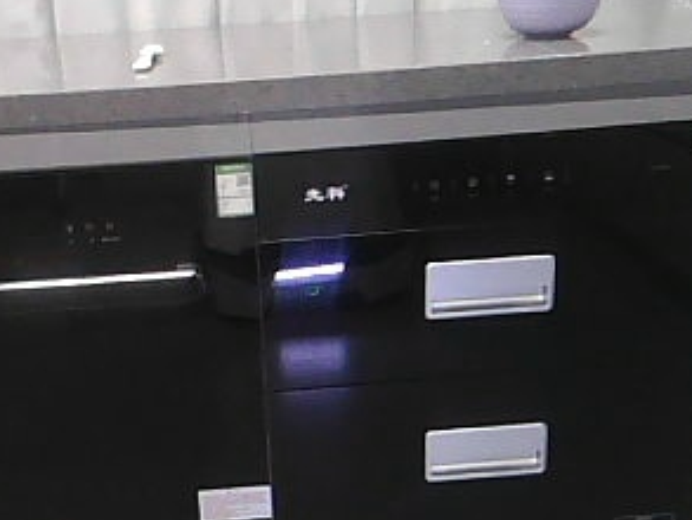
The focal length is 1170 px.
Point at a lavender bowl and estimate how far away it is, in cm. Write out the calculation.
Location: (539, 8)
Edges: (501, 10), (596, 10)
Span in pixels = 596 − 501 = 95 px
Actual span ≈ 11.5 cm
Depth = focal length × actual span / span in pixels = 1170 × 11.5 / 95 = 141.6 cm
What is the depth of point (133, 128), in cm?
137.6
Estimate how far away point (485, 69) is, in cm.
135.8
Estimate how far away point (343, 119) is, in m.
1.385
